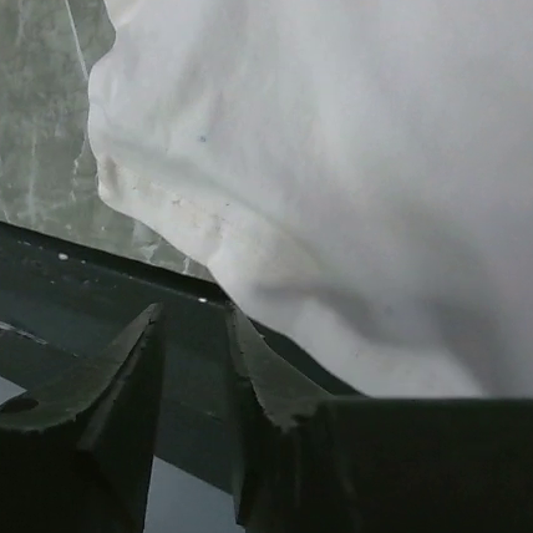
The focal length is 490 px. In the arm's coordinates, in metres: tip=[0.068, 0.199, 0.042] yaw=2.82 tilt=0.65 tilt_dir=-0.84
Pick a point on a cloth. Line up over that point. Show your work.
Cloth: pixel (363, 138)
Where the gripper would land: (251, 265)
Offset right in the picture ≈ 0.031 m
Offset up in the picture ≈ 0.052 m
Picture right, in the arm's axes = (cos(yaw), sin(yaw)) = (cos(2.82), sin(2.82)) = (-0.949, 0.316)
Picture up, in the arm's axes = (-sin(yaw), cos(yaw)) = (-0.316, -0.949)
Move = offset right * picture right + offset up * picture up = 0.031 * (-0.949, 0.316) + 0.052 * (-0.316, -0.949) = (-0.046, -0.040) m
Goal = tip + move = (0.068, 0.199) + (-0.046, -0.040) = (0.022, 0.159) m
Distance to move = sqrt((-0.046)^2 + (-0.040)^2) = 0.061 m
Already lined up (within 0.02 m)? 0.061 >= 0.02, so no
